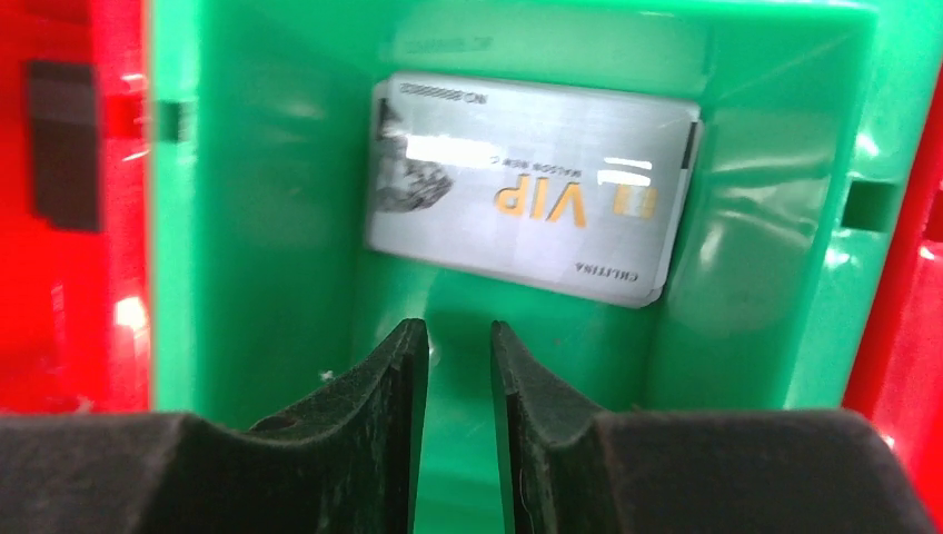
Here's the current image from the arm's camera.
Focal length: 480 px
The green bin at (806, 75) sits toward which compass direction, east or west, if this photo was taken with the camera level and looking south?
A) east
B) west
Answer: B
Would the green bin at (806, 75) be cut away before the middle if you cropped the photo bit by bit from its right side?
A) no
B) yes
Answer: B
